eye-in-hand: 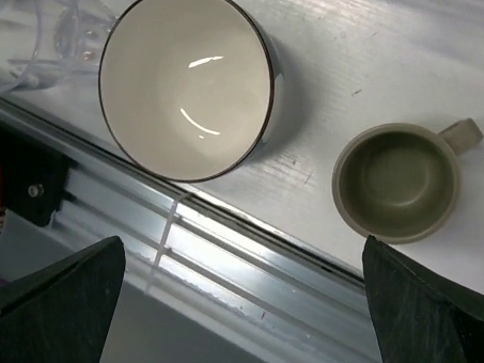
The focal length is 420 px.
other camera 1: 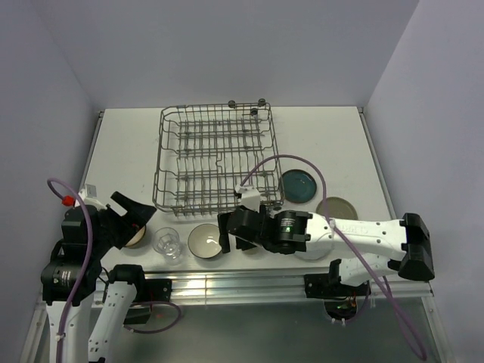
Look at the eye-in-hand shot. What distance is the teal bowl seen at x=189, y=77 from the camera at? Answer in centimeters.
31.3

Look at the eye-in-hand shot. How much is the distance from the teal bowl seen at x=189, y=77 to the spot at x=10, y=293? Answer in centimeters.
24.0

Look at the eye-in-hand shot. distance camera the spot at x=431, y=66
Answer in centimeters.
25.5

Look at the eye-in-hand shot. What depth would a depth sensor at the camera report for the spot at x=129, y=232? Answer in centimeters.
35.4

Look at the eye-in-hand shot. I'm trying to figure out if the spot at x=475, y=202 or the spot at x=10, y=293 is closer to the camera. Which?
spot at x=10, y=293

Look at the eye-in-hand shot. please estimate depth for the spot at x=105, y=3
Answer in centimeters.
33.0

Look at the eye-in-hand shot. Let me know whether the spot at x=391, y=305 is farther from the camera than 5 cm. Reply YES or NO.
YES

